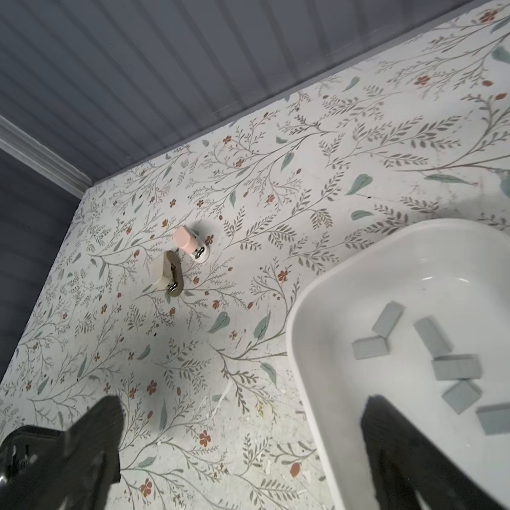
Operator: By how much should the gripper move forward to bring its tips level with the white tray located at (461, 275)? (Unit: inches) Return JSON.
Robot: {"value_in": 5.1}
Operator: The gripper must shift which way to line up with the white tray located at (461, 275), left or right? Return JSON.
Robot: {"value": "right"}
